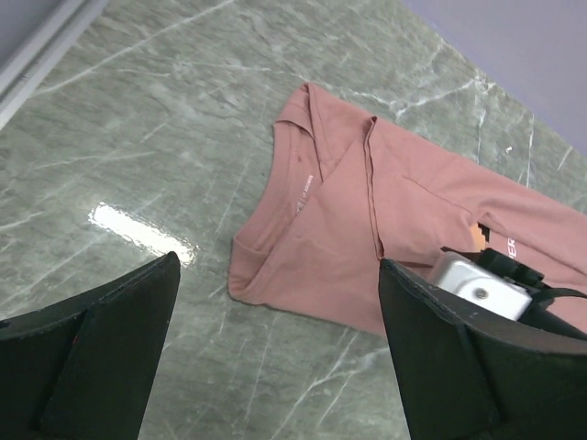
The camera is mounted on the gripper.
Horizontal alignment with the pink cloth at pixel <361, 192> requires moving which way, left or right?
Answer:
Right.
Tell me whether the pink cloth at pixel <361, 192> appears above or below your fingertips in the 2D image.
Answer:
Above.
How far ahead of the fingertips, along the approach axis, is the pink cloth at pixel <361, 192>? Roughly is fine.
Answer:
Roughly 19 centimeters.
